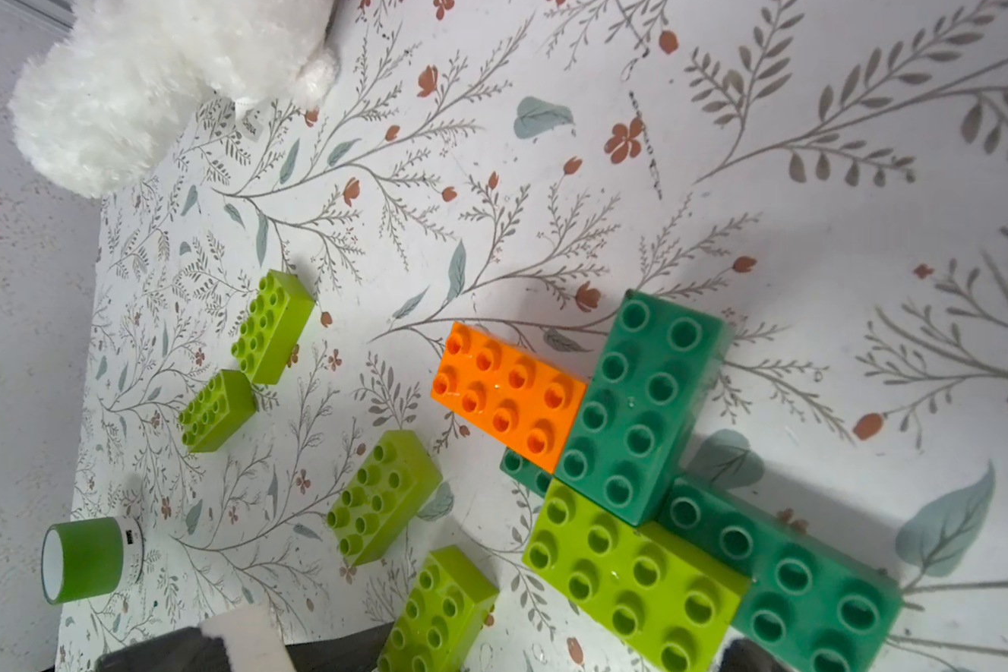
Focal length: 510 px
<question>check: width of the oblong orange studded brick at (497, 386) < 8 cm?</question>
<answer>Yes</answer>
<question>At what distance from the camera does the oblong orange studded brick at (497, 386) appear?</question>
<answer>About 7.6 in</answer>
